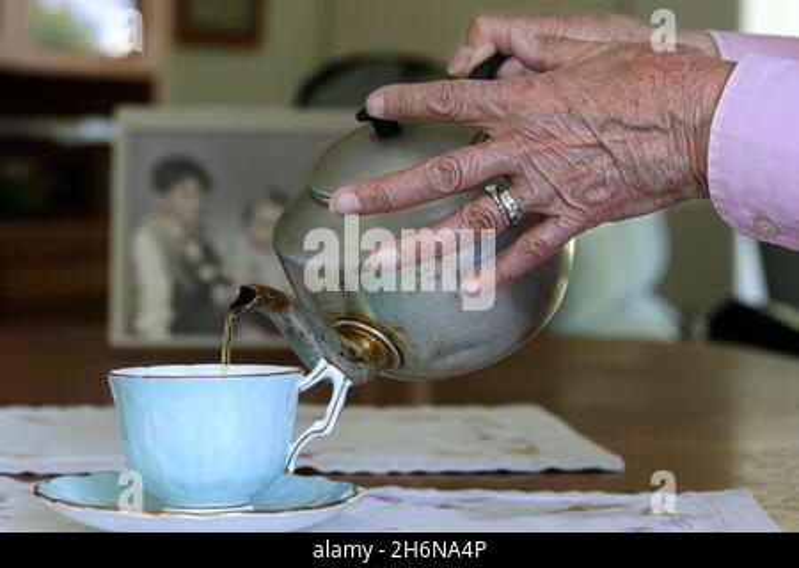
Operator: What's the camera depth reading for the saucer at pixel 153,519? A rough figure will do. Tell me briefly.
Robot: Somewhere near 101cm.
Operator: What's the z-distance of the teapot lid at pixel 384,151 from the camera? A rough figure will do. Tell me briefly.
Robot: It's 116cm away.
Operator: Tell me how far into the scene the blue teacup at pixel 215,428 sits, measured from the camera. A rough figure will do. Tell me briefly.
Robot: The blue teacup at pixel 215,428 sits about 103cm away.
